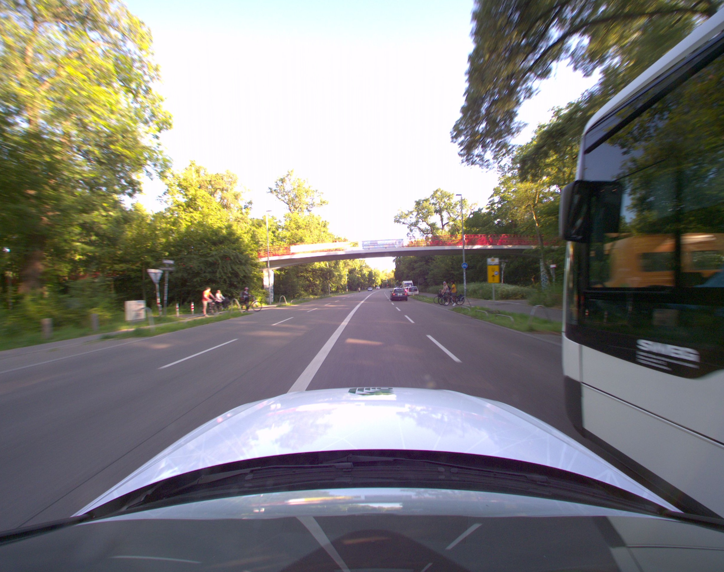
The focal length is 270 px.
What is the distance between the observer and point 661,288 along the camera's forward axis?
1626 millimetres

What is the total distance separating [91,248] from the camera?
60.2ft

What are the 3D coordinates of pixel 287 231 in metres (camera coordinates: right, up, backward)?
(-12.56, 8.29, -42.83)

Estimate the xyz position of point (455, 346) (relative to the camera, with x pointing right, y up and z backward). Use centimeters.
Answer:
(226, -155, -688)

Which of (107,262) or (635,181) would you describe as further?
(107,262)

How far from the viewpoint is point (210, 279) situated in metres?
25.2

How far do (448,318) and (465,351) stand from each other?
22.1 feet

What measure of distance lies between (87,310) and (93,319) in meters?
0.56

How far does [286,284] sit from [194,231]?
46.7 feet

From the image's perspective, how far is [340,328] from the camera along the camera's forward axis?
994cm

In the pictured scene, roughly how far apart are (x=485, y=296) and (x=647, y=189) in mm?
24448

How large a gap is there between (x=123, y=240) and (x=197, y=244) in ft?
20.1

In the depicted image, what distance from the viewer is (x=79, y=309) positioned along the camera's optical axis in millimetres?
13354

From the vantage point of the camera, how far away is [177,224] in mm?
26062

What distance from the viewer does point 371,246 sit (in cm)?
3185

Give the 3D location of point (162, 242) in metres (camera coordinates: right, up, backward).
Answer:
(-19.73, 3.97, -26.18)

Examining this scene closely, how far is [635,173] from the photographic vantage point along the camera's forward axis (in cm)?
159

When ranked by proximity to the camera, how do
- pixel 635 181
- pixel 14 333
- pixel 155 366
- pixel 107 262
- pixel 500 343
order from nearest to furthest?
pixel 635 181
pixel 155 366
pixel 500 343
pixel 14 333
pixel 107 262

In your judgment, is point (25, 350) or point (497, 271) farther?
point (497, 271)

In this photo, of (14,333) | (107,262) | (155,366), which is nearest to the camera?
(155,366)

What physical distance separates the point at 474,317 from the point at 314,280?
45311 millimetres

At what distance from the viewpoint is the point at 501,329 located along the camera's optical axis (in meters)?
9.44

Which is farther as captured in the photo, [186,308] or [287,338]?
[186,308]
